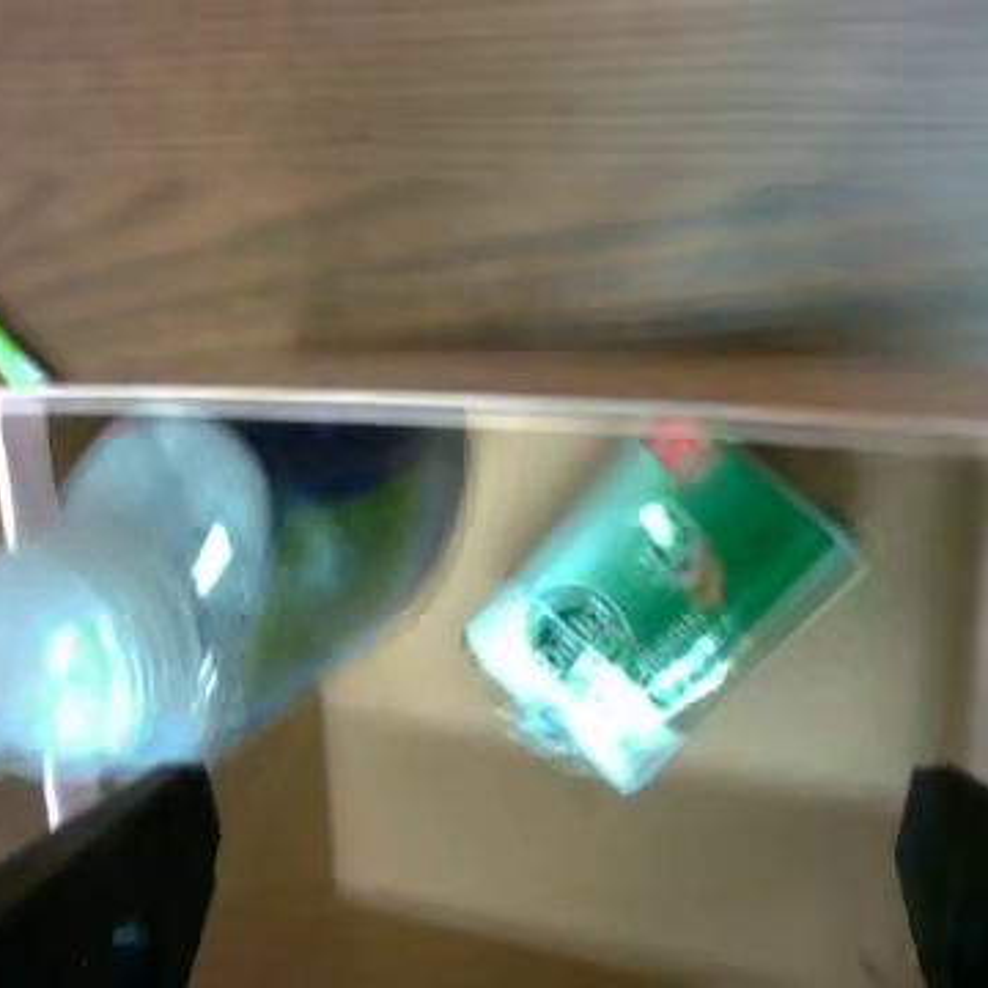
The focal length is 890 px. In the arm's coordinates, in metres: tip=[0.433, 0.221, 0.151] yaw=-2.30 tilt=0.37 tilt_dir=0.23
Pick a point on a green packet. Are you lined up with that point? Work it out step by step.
Green packet: at (695, 558)
Where the gripper would land: (706, 533)
Gap right in the image ~ -0.002 m
Gap up in the image ~ -0.006 m
Image right, in the arm's axes = (cos(yaw), sin(yaw)) = (cos(-2.30), sin(-2.30)) = (-0.666, -0.746)
Image up, in the arm's axes = (-sin(yaw), cos(yaw)) = (0.746, -0.666)
Move = gap right * image right + gap up * image up = -0.002 * (-0.666, -0.746) + (-0.006) * (0.746, -0.666) = (-0.003, 0.005) m
Target = tip + move = (0.433, 0.221) + (-0.003, 0.005) = (0.430, 0.226) m
Distance to move = sqrt((-0.003)**2 + 0.005**2) = 0.006 m
Lined up (within 0.02 m)? 0.006 < 0.02, so yes
